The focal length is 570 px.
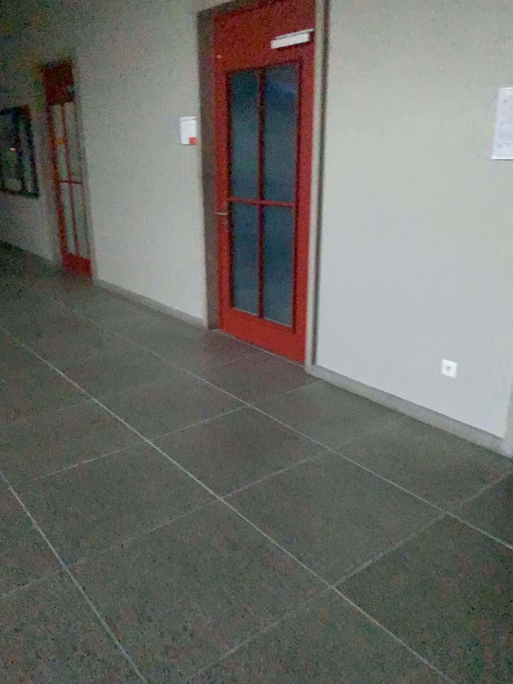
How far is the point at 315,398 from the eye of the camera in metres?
3.48

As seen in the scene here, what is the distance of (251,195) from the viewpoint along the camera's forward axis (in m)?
4.18

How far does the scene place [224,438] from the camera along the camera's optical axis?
299 centimetres

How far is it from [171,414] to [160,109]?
9.18ft

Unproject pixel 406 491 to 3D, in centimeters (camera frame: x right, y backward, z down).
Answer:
(67, -252, 70)

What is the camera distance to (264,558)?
2.11 meters

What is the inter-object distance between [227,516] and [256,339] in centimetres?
218

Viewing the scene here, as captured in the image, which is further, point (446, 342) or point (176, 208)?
point (176, 208)

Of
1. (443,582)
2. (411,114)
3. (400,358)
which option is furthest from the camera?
(400,358)

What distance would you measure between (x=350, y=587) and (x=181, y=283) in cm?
341

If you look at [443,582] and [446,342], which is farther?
[446,342]

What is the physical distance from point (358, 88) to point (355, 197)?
593mm

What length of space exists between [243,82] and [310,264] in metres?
1.44

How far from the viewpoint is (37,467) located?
8.89ft

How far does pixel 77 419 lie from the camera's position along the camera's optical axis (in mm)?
3197

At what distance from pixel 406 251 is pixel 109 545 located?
2.10 m

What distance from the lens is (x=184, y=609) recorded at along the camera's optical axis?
6.16 feet

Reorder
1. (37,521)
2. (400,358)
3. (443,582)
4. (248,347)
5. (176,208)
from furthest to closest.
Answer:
1. (176,208)
2. (248,347)
3. (400,358)
4. (37,521)
5. (443,582)

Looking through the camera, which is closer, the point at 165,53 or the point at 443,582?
the point at 443,582

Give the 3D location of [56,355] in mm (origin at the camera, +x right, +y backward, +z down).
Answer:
(-1464, -4164, 153)

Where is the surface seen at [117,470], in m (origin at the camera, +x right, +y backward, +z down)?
(-0.66, -2.70, 0.65)

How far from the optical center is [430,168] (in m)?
2.89

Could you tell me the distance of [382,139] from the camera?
309 cm
